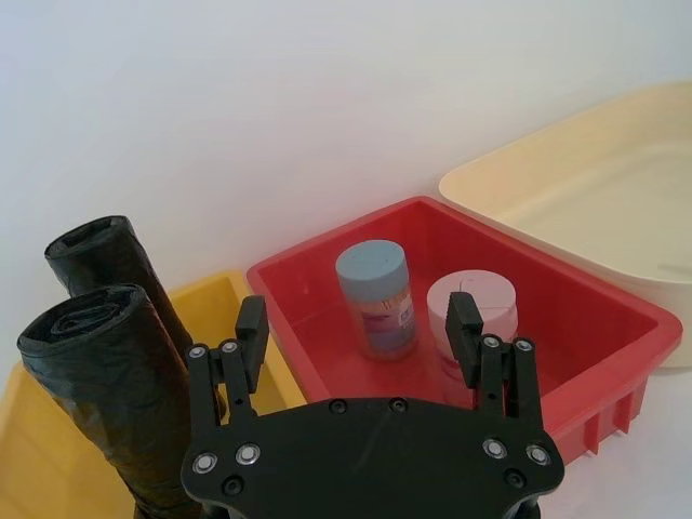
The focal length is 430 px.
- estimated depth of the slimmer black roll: 0.232 m
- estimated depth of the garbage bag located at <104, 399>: 0.162 m
